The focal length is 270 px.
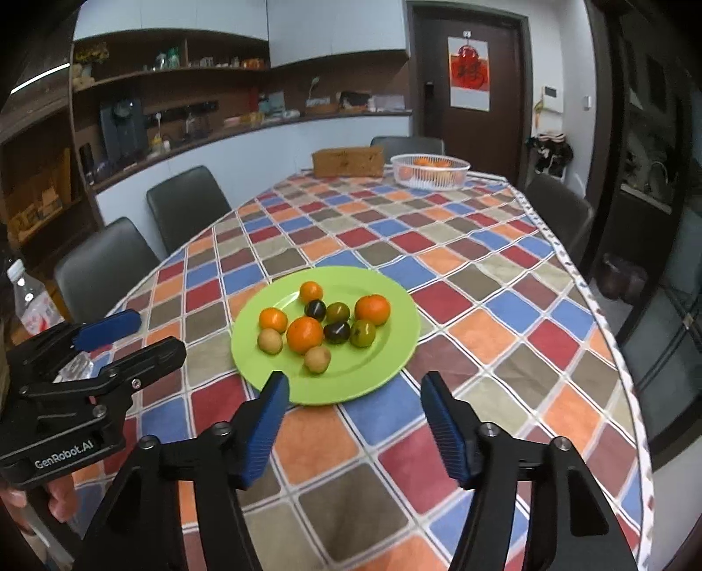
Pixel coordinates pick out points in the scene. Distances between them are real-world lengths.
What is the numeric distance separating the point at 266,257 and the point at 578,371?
0.526 m

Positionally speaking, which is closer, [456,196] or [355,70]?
[456,196]

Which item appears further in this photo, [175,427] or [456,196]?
[456,196]

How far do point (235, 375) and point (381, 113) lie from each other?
6.312 feet

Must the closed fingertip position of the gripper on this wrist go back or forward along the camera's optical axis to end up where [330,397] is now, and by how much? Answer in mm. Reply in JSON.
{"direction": "forward", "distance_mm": 101}

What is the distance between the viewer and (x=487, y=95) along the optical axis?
5.059ft

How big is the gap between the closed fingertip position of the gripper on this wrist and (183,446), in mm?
86

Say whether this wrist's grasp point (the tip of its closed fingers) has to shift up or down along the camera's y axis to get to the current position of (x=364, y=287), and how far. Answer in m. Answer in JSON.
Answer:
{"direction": "up", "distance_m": 0.057}

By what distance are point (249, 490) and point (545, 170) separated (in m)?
2.265

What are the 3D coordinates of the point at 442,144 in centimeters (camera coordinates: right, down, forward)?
(41.7, -75.9, 109.4)

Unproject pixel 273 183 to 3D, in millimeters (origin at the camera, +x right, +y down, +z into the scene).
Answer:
(-561, -814, 1667)

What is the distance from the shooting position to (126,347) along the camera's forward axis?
0.311m

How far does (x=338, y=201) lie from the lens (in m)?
0.687

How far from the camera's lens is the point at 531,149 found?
1563 mm

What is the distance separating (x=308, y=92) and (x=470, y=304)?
2.293 meters

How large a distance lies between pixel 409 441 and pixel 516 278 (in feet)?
1.042

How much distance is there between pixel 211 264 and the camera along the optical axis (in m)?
0.483

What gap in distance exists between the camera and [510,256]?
17.17 inches

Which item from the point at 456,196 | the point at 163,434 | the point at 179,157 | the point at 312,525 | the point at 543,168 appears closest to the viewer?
the point at 312,525

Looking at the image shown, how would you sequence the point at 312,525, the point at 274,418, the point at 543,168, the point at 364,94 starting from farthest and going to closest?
1. the point at 364,94
2. the point at 543,168
3. the point at 312,525
4. the point at 274,418

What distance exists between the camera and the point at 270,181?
163.0cm

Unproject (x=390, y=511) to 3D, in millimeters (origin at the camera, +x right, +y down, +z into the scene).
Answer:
(28, 163, 163)

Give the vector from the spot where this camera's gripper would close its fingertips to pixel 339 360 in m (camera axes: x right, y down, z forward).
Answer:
(-0.018, 0.025, 0.153)

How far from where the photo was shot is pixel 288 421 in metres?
0.232

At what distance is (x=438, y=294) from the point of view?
364 millimetres

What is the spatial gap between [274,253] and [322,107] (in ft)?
6.094

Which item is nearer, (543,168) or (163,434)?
(163,434)
